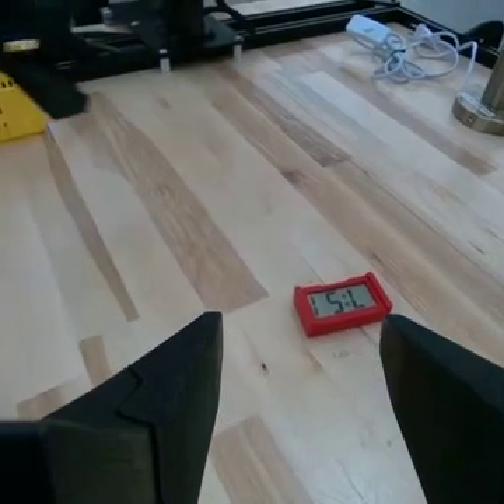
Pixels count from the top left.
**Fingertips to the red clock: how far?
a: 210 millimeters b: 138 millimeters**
a: 210 millimeters

